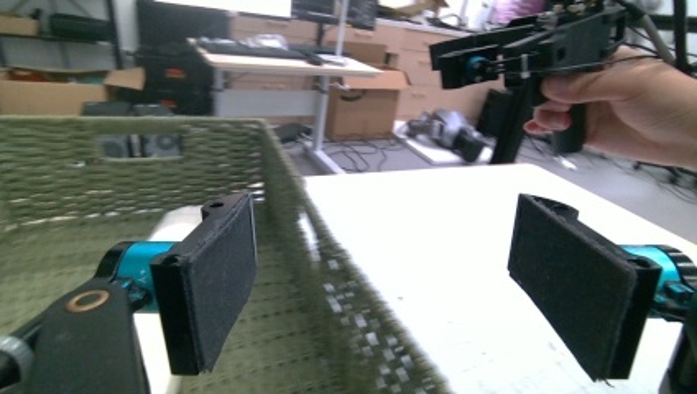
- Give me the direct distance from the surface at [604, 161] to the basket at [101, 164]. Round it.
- Roughly 394 centimetres.
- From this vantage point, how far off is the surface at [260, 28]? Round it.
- Roughly 228 centimetres.
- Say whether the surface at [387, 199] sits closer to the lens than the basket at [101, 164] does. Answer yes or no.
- No.
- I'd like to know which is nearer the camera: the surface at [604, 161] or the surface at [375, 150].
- The surface at [375, 150].
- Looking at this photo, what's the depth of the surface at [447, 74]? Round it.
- Roughly 27 centimetres.
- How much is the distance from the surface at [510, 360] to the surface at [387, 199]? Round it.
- Roughly 29 centimetres.
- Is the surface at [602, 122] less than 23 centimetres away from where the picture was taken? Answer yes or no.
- No.
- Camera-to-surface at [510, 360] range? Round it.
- Roughly 31 centimetres.
